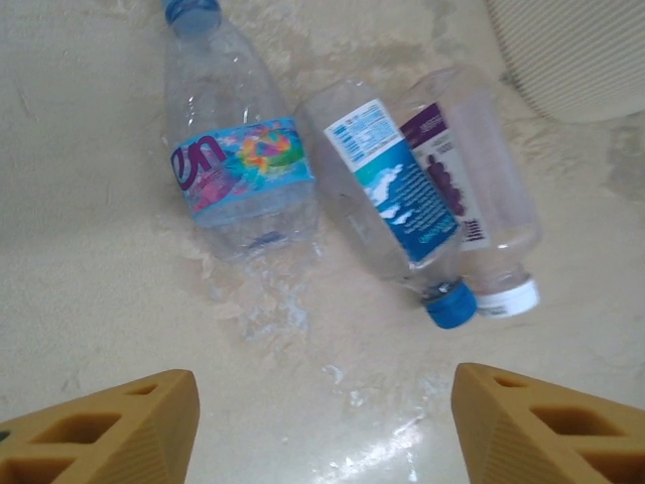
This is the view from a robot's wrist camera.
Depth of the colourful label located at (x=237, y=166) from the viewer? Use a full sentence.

The camera's distance to the colourful label located at (x=237, y=166) comes out to 19.3 centimeters.

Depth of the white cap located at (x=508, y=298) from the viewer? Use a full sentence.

The camera's distance to the white cap located at (x=508, y=298) comes out to 24.3 centimeters.

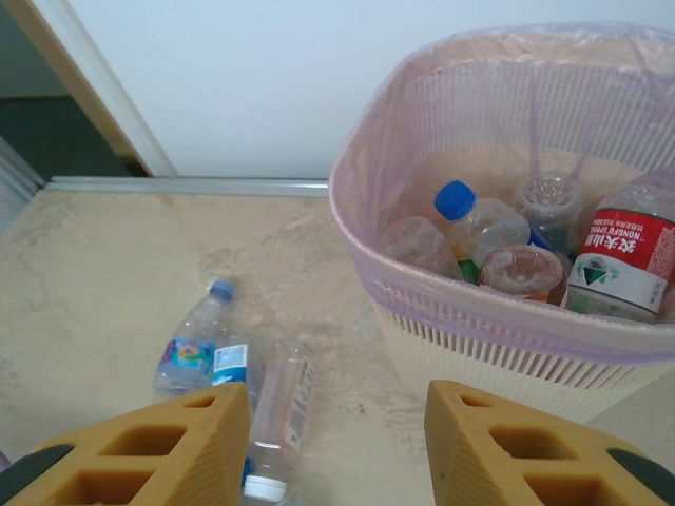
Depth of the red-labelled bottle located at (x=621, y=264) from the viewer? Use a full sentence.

The camera's distance to the red-labelled bottle located at (x=621, y=264) comes out to 30.2 centimeters.

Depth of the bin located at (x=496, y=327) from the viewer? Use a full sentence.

The camera's distance to the bin located at (x=496, y=327) comes out to 22.6 centimeters.

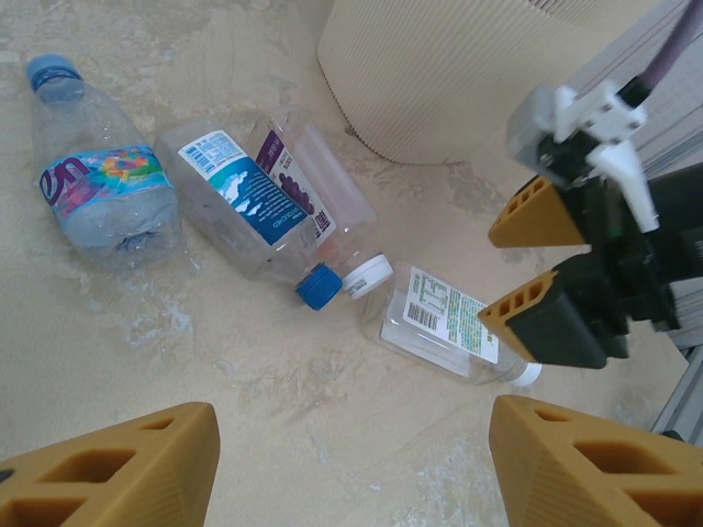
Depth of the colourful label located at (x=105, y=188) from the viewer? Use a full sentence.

The camera's distance to the colourful label located at (x=105, y=188) comes out to 24.9 centimeters.

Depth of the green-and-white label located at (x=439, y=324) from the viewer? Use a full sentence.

The camera's distance to the green-and-white label located at (x=439, y=324) comes out to 33.7 centimeters.

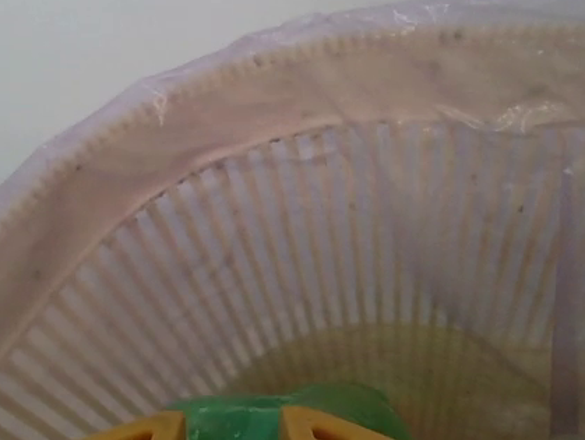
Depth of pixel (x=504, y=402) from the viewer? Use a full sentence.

The camera's distance to pixel (x=504, y=402) comes out to 19.6 centimeters.

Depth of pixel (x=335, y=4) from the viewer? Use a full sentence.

The camera's distance to pixel (x=335, y=4) comes out to 32.7 centimeters.

